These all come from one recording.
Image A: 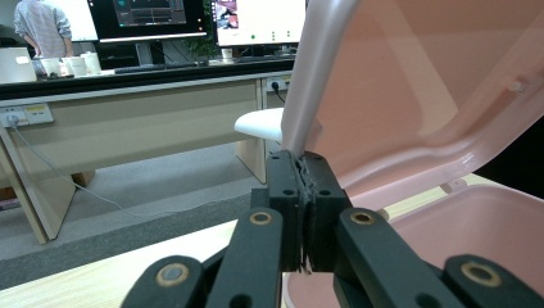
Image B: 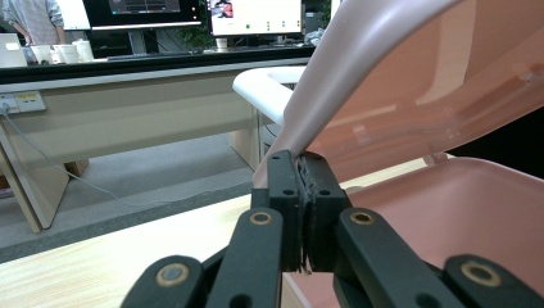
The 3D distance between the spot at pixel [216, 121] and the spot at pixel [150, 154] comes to 89 centimeters.
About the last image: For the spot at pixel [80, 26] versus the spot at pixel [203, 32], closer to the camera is the spot at pixel [80, 26].
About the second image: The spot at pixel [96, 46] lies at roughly 369 centimeters from the camera.
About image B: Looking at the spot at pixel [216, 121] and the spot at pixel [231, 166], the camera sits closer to the spot at pixel [216, 121].
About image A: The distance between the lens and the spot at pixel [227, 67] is 96 centimeters.
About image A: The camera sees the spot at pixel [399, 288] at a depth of 5 centimeters.
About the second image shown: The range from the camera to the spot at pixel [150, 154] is 217 centimeters.
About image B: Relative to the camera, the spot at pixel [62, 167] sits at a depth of 171 centimeters.
